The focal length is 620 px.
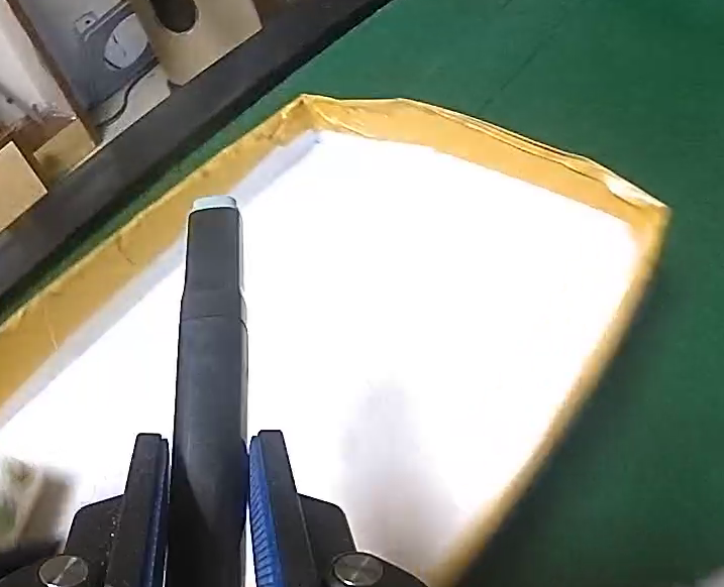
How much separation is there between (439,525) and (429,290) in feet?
0.291

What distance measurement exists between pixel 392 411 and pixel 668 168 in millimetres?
170

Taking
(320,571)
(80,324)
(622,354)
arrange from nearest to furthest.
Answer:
1. (320,571)
2. (622,354)
3. (80,324)

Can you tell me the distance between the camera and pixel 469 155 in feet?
0.765

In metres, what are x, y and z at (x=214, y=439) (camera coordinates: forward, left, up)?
(0.112, 0.027, -0.027)

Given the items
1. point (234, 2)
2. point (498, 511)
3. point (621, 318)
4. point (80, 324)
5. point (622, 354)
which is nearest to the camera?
point (498, 511)

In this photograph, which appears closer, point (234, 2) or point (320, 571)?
point (320, 571)

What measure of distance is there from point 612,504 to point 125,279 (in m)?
0.203

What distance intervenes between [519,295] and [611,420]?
0.188ft

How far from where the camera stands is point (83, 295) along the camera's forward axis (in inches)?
9.12

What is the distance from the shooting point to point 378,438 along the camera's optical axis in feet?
0.652

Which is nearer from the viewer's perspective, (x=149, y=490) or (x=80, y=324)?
(x=149, y=490)

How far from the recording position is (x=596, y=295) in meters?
0.217

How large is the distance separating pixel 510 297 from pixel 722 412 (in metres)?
0.089

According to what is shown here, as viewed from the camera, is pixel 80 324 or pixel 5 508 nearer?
pixel 5 508

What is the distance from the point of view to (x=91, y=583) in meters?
0.071

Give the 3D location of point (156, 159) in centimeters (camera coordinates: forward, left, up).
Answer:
(32.2, 11.1, 7.4)

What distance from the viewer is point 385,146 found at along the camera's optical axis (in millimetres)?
264

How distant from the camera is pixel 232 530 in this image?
0.106 m

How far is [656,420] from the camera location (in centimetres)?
18.8

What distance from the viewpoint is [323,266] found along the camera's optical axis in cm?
24.8

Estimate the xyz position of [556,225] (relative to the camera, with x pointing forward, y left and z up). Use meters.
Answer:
(0.224, -0.074, 0.025)

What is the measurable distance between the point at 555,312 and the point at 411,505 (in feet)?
0.280
